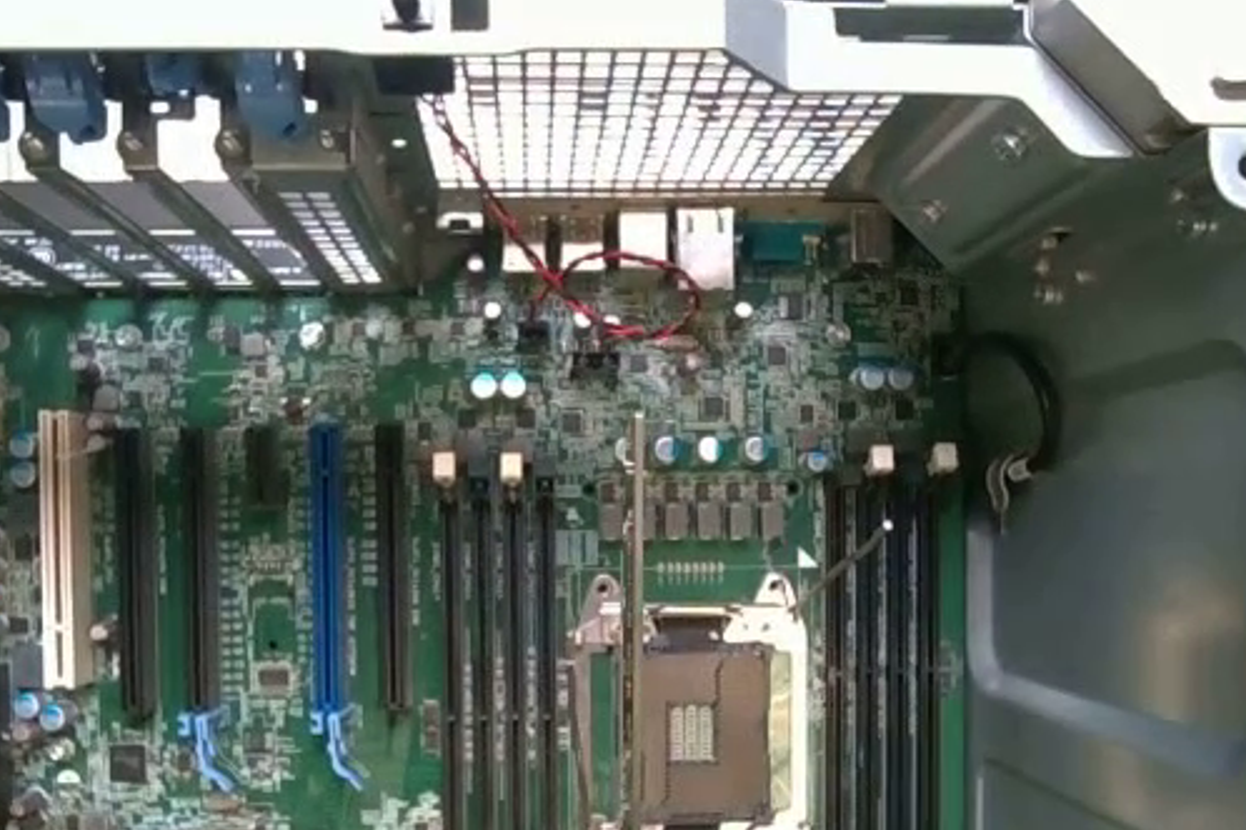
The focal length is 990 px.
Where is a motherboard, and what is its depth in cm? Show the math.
Position in the image: (298, 576)
Edges: (14, 723), (961, 617)
Apparent span = sqrt((961 - 14)**2 + (723 - 617)**2) = 953 px
Real span ~ 30.8 cm
Depth = focal length * real span / apparent span = 990 * 30.8 / 953 = 32.0 cm
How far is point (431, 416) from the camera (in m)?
0.321
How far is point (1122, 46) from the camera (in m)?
0.174
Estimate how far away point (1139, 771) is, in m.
0.236
